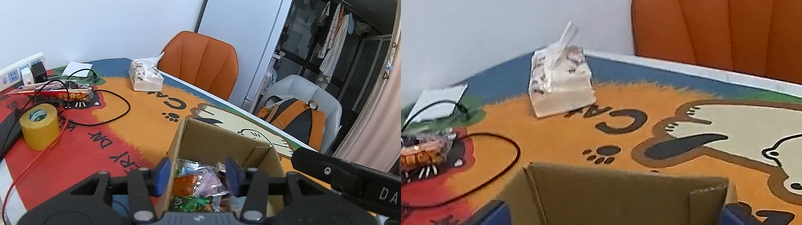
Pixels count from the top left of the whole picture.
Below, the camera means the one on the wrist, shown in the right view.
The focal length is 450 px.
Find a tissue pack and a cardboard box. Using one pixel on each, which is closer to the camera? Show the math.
Tissue pack: pixel (557, 82), depth ≈ 61.8 cm
Cardboard box: pixel (624, 199), depth ≈ 30.3 cm
Comparison: 30.3 < 61.8
Answer: cardboard box
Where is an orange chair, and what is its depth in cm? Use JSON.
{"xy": [725, 1], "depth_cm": 111.6}
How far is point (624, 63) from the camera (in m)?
0.776
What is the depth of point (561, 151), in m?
0.541
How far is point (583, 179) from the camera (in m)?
0.308
